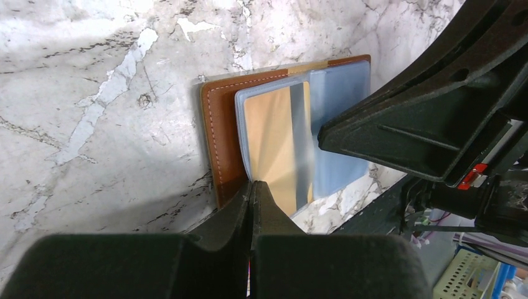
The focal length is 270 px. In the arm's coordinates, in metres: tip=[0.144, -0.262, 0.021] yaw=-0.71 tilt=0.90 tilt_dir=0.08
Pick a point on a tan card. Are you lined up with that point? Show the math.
Tan card: at (271, 137)
Spot straight below the gripper: (237, 179)
Gap right in the image ≈ 0.013 m
Gap up in the image ≈ 0.026 m
Image right, in the arm's axes = (cos(yaw), sin(yaw)) = (cos(-0.71), sin(-0.71)) = (0.758, -0.652)
Image up, in the arm's axes = (-sin(yaw), cos(yaw)) = (0.652, 0.758)
Move = gap right × image right + gap up × image up = 0.013 × (0.758, -0.652) + 0.026 × (0.652, 0.758) = (0.027, 0.011) m
New position = tip + move = (0.144, -0.262) + (0.027, 0.011) = (0.171, -0.251) m
Length of the move = √(0.027² + 0.011²) = 0.029 m
Lined up (within 0.02 m)? 0.029 ≥ 0.02, so no
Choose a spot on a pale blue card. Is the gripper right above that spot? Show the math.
Pale blue card: at (339, 93)
Spot straight below the gripper: (237, 179)
Gap right in the image ≈ 0.079 m
Gap up in the image ≈ 0.047 m
Image right, in the arm's axes = (cos(yaw), sin(yaw)) = (cos(-0.71), sin(-0.71)) = (0.758, -0.652)
Image up, in the arm's axes = (-sin(yaw), cos(yaw)) = (0.652, 0.758)
Move = gap right × image right + gap up × image up = 0.079 × (0.758, -0.652) + 0.047 × (0.652, 0.758) = (0.091, -0.016) m
New position = tip + move = (0.144, -0.262) + (0.091, -0.016) = (0.235, -0.278) m
Length of the move = √(0.091² + (-0.016)²) = 0.092 m
Lined up (within 0.02 m)? 0.092 ≥ 0.02, so no
